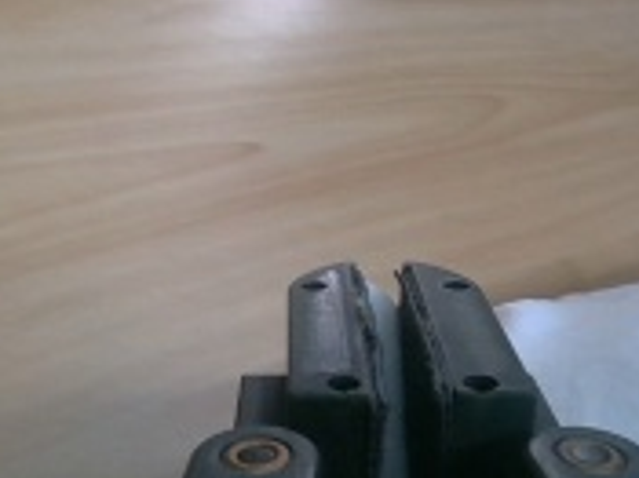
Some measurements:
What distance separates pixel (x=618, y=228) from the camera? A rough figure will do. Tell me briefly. Close to 10 inches.
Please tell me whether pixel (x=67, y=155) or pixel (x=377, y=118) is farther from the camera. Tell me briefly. Pixel (x=377, y=118) is further away.
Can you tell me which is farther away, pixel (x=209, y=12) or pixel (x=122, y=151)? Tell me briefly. Pixel (x=209, y=12) is farther.
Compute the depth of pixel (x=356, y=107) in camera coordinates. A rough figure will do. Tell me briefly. Somewhere near 9 inches.
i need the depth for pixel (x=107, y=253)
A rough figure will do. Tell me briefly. The camera is 6 inches from pixel (x=107, y=253).
